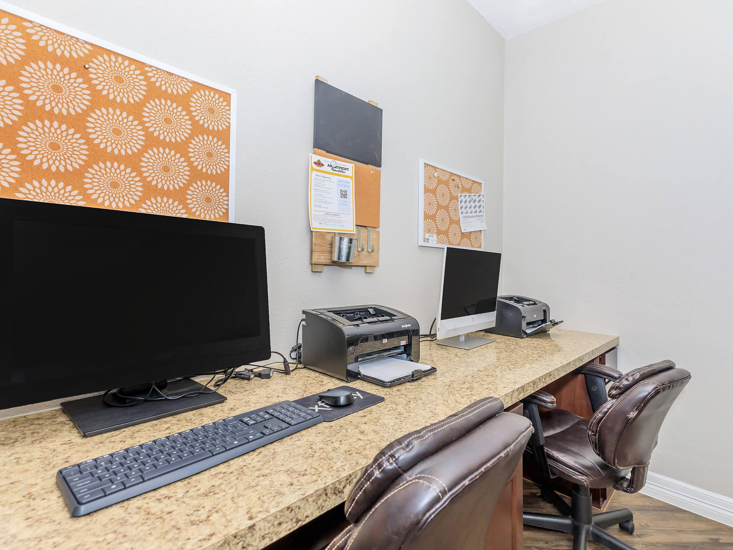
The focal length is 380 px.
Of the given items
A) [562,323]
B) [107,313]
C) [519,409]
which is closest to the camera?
[107,313]

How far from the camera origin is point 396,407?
1.06 metres

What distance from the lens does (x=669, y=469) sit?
2094mm

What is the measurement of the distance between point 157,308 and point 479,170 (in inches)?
87.9

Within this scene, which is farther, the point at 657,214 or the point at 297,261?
the point at 657,214

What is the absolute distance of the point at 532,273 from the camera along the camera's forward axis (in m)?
2.69

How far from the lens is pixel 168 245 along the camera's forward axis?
1.05 m

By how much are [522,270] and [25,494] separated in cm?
272

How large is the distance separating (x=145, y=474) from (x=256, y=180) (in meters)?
1.04

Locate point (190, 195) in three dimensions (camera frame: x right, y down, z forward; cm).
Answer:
(-57, -26, 126)

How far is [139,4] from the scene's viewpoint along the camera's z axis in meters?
1.16

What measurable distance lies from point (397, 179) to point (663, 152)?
5.06 ft

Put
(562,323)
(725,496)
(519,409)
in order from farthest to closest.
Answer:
(562,323) → (725,496) → (519,409)

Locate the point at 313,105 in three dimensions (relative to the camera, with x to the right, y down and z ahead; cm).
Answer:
(-22, -71, 162)

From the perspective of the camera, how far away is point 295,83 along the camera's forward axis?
156 cm

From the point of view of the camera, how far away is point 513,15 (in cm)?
260

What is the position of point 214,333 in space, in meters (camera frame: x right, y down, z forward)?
(-0.44, 0.17, 1.13)

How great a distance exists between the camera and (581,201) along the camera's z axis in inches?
96.9

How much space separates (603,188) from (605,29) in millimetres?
996

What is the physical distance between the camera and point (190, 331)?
1079 mm

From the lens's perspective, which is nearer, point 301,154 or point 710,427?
point 301,154

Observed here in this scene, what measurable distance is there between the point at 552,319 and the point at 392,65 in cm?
181

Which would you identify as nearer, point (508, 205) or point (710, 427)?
point (710, 427)
